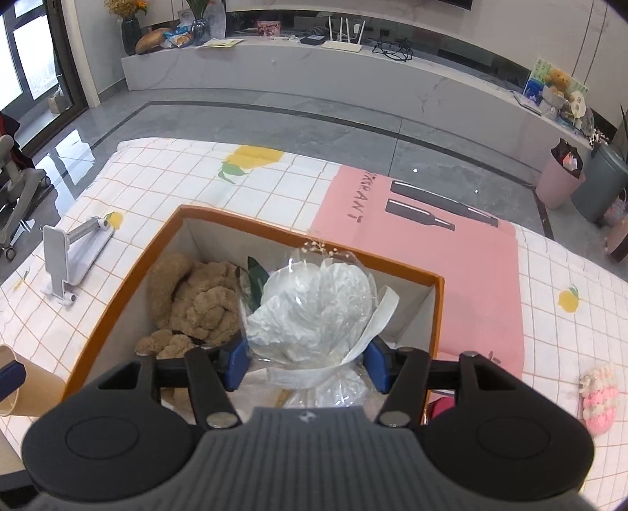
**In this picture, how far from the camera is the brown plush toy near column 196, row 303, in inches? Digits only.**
8.4

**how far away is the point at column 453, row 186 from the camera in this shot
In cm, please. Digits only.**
103.6

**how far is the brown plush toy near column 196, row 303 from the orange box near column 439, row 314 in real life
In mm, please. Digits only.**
174

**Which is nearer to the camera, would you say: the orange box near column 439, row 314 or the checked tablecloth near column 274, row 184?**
orange box

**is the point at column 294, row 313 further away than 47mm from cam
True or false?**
true

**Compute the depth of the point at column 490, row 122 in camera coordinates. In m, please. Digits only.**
1.122

